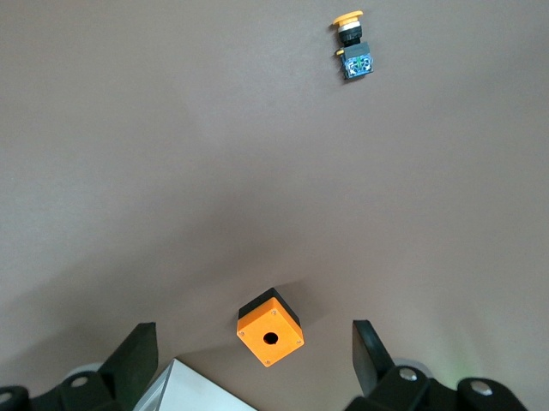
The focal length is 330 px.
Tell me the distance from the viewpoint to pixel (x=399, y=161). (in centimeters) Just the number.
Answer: 49.2
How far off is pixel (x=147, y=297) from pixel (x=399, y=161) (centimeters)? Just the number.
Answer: 44.6
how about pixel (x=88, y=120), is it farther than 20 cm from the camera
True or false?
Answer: true
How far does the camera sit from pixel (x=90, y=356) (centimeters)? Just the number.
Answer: 55.5
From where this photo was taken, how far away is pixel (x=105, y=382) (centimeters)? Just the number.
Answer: 11.2
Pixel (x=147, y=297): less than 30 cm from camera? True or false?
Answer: false
